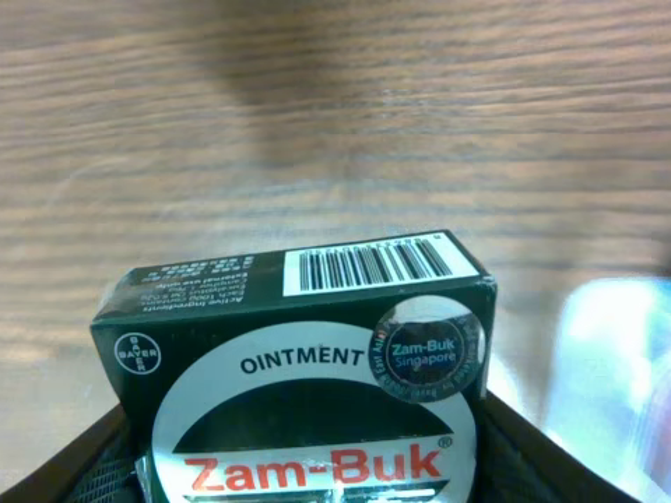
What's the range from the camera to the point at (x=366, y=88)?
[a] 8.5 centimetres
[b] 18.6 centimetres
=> b
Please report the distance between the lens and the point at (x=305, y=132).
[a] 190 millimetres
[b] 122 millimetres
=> a
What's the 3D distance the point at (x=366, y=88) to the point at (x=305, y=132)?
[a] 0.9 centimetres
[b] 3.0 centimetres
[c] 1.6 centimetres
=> b
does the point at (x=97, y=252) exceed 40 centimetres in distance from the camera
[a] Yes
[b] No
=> b
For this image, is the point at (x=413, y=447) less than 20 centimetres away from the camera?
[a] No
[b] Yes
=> b
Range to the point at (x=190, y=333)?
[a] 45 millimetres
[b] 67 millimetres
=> b
